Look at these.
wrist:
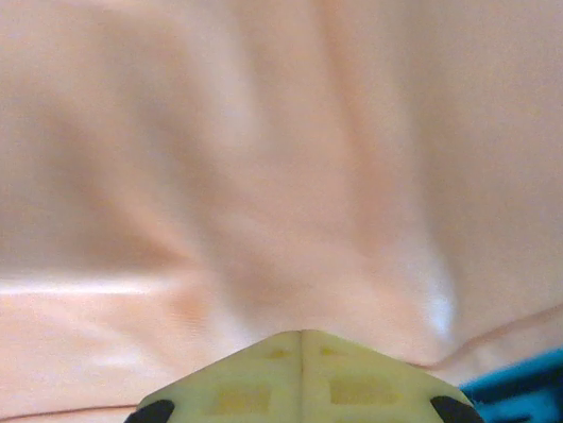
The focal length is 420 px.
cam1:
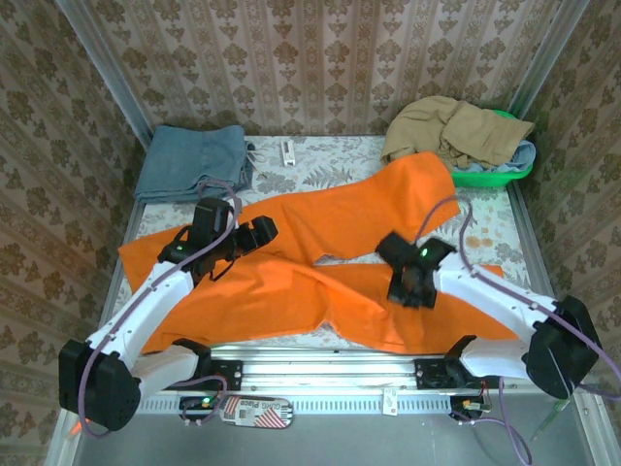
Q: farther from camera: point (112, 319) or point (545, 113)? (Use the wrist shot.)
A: Point (112, 319).
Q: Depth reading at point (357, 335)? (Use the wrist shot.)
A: Around 6.9 inches.
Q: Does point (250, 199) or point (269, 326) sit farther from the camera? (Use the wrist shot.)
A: Point (269, 326).
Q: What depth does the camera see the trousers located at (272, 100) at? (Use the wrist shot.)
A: Around 5.4 inches.
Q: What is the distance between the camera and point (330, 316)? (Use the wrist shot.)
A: Around 6.7 inches.
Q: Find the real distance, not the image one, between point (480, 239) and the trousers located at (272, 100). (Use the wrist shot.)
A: Around 3.7 inches.
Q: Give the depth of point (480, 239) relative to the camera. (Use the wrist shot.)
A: Around 6.2 inches.
